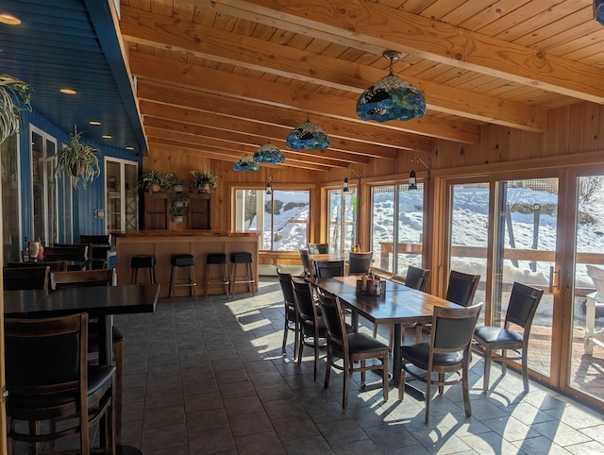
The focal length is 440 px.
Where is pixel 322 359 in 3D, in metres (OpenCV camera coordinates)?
(0.21, 1.35, 4.48)

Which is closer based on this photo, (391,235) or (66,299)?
(66,299)

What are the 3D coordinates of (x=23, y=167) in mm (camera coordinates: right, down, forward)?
(-3062, -658, 4793)

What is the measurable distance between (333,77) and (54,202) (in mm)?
4739

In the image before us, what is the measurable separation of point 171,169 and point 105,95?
18.1 feet

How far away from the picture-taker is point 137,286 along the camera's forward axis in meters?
2.89

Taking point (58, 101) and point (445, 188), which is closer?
point (58, 101)

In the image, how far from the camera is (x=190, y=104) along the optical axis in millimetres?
4945

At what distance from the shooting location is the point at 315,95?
14.4 ft

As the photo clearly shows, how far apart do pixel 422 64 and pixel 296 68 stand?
3.13ft

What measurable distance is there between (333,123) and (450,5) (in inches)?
121

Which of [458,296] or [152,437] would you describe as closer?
[152,437]

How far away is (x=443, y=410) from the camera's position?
3398mm

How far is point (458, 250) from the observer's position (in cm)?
534

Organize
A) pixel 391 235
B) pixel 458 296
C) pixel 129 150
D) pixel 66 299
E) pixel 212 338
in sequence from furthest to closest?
pixel 129 150 > pixel 391 235 > pixel 212 338 > pixel 458 296 > pixel 66 299

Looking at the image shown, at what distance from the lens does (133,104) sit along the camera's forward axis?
4453 mm

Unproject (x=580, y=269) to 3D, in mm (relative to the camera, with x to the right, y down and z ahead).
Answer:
(2383, 359, 3730)

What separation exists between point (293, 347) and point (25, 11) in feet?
12.4

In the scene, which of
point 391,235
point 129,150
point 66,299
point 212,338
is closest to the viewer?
point 66,299

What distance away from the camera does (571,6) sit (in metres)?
2.22

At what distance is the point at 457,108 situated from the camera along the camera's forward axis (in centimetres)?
377

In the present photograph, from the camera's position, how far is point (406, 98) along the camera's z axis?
2.52 m

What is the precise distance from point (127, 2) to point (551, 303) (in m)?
4.24
